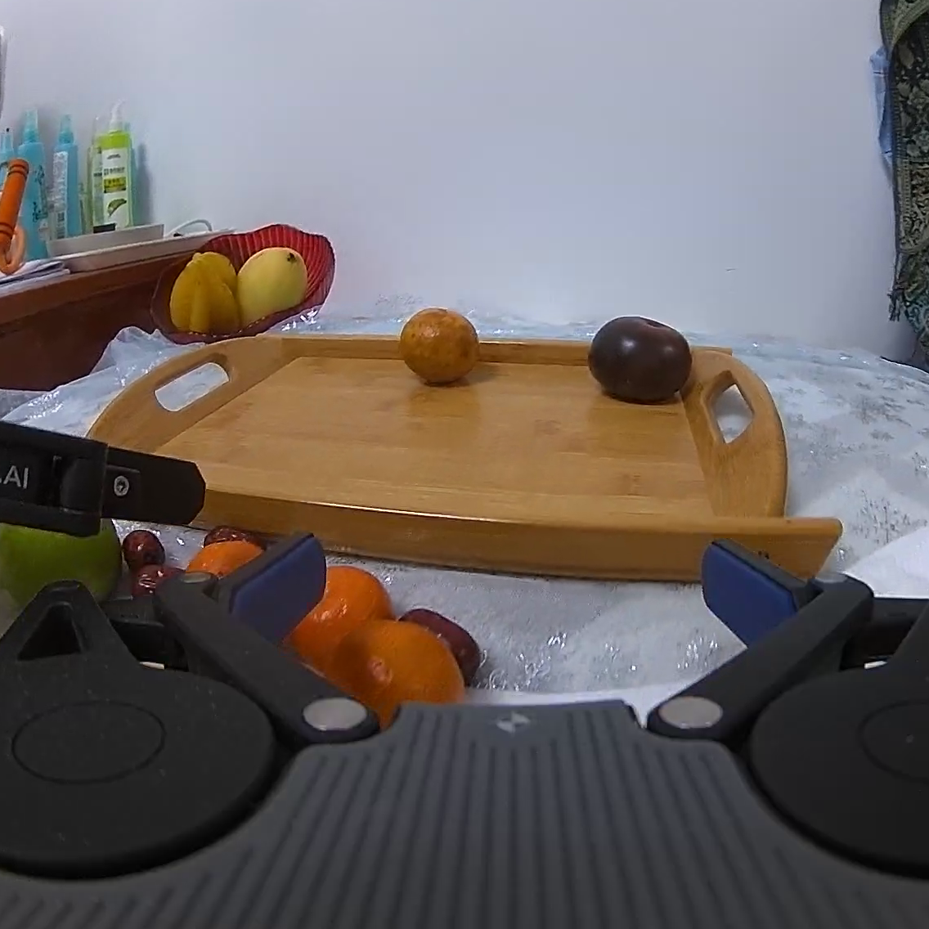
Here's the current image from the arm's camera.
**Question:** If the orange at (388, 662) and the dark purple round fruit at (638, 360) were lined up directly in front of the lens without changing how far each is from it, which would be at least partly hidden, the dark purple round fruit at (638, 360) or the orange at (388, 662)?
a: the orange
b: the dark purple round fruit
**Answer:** b

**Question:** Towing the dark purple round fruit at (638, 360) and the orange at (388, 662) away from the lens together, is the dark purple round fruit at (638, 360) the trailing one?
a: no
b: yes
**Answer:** a

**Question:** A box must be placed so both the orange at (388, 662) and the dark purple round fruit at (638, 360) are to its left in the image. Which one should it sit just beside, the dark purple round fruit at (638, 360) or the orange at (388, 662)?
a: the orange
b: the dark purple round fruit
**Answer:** b

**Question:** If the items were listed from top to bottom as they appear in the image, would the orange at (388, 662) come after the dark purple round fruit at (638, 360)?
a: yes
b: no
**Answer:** a

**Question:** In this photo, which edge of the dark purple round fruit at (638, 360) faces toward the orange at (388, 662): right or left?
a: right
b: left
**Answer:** b

